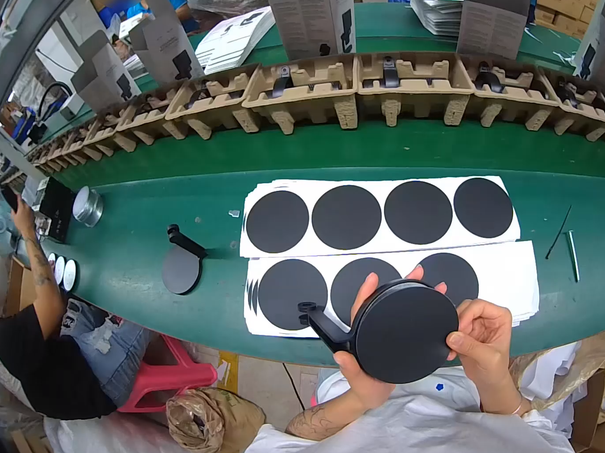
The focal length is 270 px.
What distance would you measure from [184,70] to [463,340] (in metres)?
0.861

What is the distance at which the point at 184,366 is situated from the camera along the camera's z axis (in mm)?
982

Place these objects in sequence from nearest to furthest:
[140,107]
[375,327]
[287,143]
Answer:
[375,327] → [287,143] → [140,107]

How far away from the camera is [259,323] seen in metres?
0.349

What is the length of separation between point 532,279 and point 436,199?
189 millimetres

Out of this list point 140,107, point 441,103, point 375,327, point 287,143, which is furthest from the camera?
point 140,107

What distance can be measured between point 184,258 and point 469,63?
2.333 feet

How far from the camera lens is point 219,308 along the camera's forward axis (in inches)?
17.30

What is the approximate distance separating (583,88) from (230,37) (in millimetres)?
1087

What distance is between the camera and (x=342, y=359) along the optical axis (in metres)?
0.194

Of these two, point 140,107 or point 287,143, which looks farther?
point 140,107

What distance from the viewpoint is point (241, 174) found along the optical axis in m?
0.547

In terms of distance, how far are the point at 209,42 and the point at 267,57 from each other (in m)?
0.243

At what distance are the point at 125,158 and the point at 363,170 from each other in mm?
748

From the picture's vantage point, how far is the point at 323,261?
355mm

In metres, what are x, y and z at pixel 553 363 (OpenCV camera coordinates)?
(0.703, 0.431, 0.451)

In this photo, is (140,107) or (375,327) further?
(140,107)

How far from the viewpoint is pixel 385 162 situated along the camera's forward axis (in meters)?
0.483

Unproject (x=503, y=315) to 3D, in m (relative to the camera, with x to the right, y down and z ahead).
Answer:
(0.196, 0.095, 0.206)

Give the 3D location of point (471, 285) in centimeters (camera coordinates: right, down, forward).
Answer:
(21.5, 8.1, 29.4)

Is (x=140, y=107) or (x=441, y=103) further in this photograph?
(x=140, y=107)

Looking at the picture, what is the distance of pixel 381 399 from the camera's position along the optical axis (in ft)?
0.724

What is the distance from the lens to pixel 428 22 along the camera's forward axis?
1.970 feet
